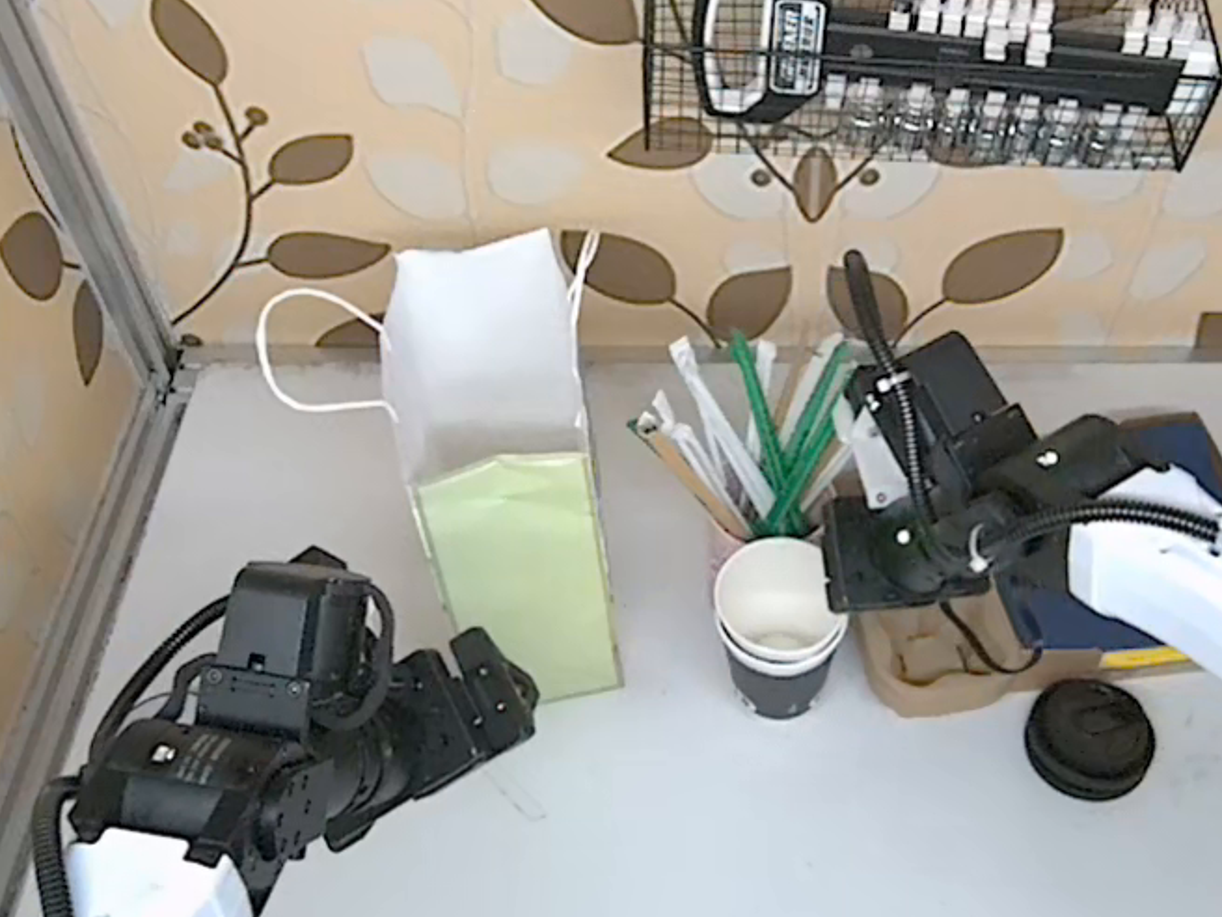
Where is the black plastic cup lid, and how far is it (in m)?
(1086, 739), 0.963 m
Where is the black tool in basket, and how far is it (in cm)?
(770, 47), 86.1 cm
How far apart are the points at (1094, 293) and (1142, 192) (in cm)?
11.1
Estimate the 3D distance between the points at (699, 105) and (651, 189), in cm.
21.6
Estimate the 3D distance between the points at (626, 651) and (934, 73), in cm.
46.8
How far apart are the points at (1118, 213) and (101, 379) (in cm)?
88.2
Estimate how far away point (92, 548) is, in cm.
116.0
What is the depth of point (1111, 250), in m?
1.174
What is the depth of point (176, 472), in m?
1.154
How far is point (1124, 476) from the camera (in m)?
0.636
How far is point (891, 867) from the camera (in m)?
0.932
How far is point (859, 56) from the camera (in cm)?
86.5
